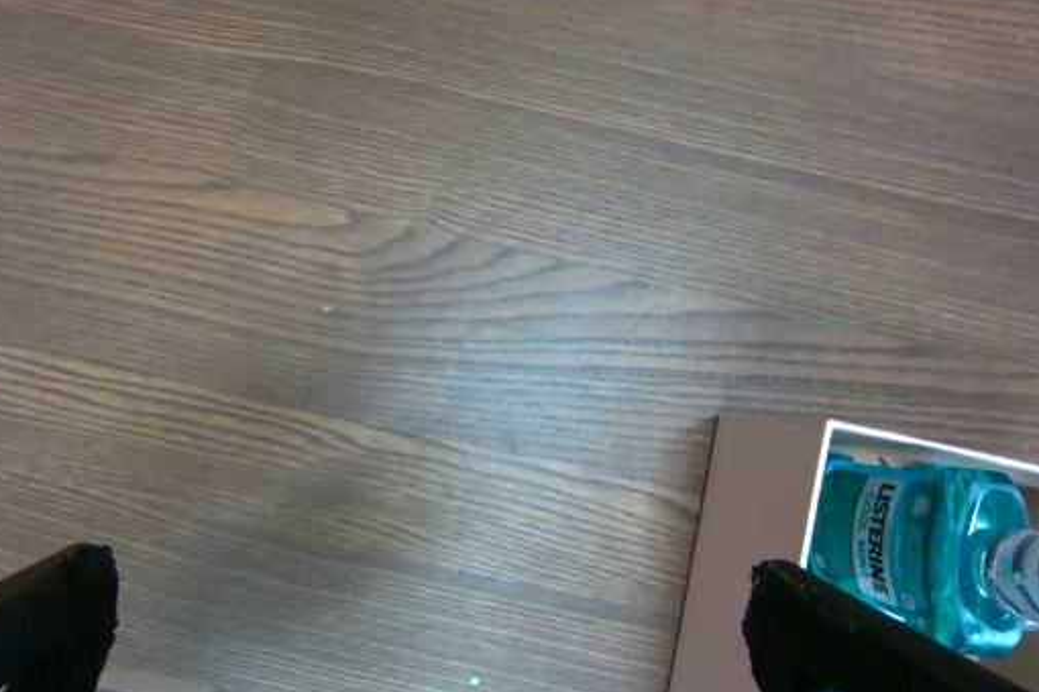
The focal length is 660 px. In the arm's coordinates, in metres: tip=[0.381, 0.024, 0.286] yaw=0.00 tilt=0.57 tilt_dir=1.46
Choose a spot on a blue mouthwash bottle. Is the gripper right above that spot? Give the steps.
Blue mouthwash bottle: pixel (925, 544)
Going straight down, the gripper lands at: (391, 461)
Error right in the image ~ 0.220 m
Error up in the image ~ -0.026 m
Image right, in the arm's axes = (cos(yaw), sin(yaw)) = (cos(0.00), sin(0.00)) = (1.000, 0.000)
Image up, in the arm's axes = (-sin(yaw), cos(yaw)) = (0.000, 1.000)
Move = error right * image right + error up * image up = 0.220 * (1.000, 0.000) + (-0.026) * (0.000, 1.000) = (0.220, -0.026) m
Target = tip + move = (0.381, 0.024) + (0.220, -0.026) = (0.601, -0.002) m
Distance to move = sqrt(0.220**2 + (-0.026)**2) = 0.222 m
Lined up (within 0.02 m)? 0.222 >= 0.02, so no
